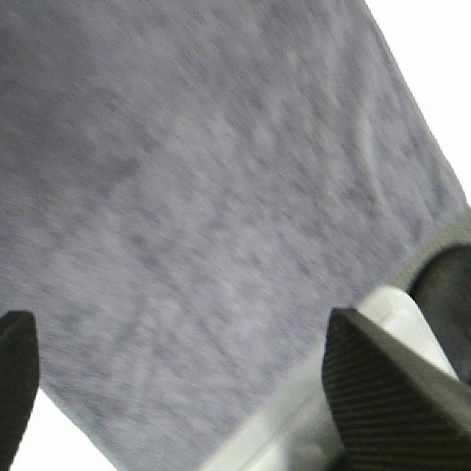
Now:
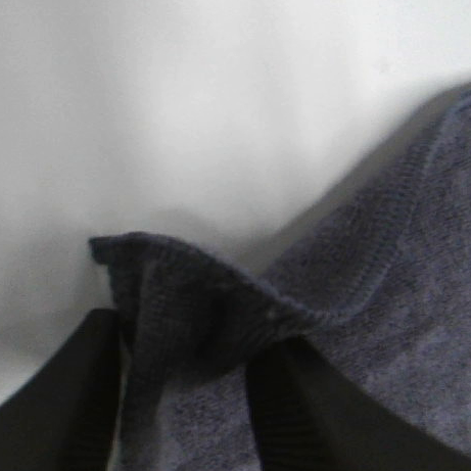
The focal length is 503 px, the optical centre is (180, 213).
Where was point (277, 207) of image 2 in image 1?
out of view
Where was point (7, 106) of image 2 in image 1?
out of view
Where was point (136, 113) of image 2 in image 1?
out of view
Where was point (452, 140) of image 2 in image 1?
out of view
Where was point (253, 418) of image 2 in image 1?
on the gripper
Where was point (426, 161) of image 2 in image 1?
out of view
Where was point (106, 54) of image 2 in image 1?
out of view
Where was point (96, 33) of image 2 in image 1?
out of view
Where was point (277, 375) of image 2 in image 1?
on the gripper
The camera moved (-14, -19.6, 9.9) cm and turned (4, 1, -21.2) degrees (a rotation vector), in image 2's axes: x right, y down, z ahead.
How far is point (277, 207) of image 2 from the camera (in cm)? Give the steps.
Same point in image 1: out of view, so can't triangulate
Depth: about 13.7 cm
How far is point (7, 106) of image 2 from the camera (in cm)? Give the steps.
Same point in image 1: out of view, so can't triangulate
Depth: about 10.9 cm
